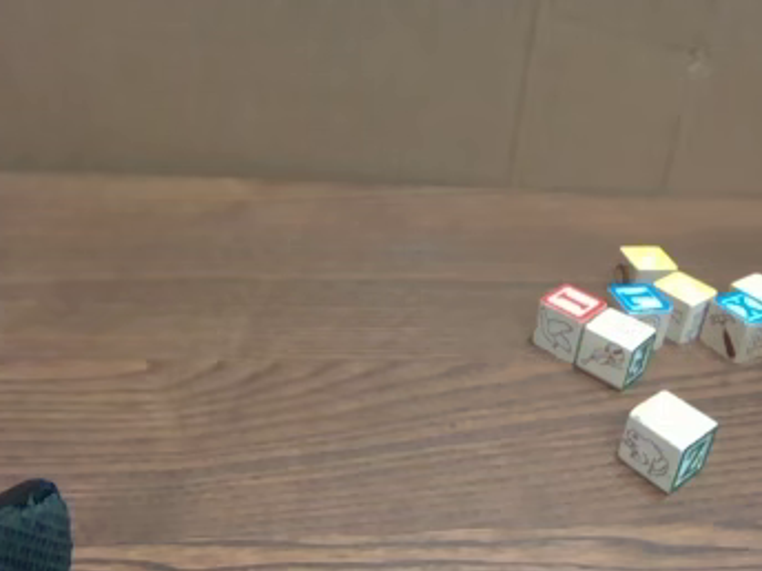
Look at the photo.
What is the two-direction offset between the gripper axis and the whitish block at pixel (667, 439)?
In the end effector's frame, pointing the fingers straight at the whitish block at pixel (667, 439) calls for a shift of 10.8 cm to the right and 14.2 cm down.

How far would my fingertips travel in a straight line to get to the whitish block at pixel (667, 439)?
The whitish block at pixel (667, 439) is 26.0 cm away.

